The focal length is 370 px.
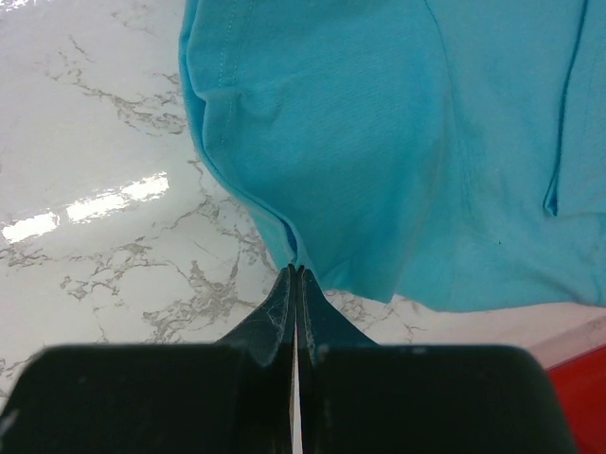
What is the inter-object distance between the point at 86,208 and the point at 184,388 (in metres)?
0.149

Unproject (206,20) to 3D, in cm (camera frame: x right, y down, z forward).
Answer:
(-3.6, -7.9, 14.0)

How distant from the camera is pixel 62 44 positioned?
0.135m

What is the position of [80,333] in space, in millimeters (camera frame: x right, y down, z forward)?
(-103, 49, 171)

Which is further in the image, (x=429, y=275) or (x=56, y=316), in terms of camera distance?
(x=429, y=275)

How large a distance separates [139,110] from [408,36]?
0.393 feet

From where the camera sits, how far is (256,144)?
16.4 cm

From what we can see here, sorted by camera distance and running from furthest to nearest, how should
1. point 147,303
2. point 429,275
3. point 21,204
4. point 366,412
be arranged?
point 429,275, point 147,303, point 21,204, point 366,412

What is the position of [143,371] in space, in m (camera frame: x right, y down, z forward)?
(-0.014, 0.013, 0.032)

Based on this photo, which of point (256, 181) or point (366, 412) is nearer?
point (366, 412)

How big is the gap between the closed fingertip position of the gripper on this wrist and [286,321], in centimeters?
5.7

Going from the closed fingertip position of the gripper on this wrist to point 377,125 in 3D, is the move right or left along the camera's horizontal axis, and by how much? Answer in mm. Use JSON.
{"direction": "right", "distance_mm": 37}

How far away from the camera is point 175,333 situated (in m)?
0.183

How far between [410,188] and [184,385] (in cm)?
16.8

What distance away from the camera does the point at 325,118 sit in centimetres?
16.6

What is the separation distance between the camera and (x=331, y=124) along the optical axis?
167 mm

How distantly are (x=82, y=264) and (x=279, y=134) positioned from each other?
0.104 metres

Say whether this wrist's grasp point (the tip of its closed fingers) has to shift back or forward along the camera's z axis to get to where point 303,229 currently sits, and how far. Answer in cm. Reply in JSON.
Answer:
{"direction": "forward", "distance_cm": 2.9}

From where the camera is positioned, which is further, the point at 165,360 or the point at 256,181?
the point at 256,181

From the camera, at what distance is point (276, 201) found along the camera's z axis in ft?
0.566

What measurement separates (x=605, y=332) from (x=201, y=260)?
11.38 inches

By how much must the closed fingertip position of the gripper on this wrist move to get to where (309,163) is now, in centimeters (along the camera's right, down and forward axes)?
(0.5, -5.0, 2.1)

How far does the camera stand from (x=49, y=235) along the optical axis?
15.4 centimetres

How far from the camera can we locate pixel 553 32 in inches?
7.01

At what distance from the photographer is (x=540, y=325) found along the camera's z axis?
0.246 metres

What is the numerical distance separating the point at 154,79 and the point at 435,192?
140mm

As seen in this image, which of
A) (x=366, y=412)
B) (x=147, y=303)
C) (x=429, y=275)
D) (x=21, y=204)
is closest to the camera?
(x=366, y=412)
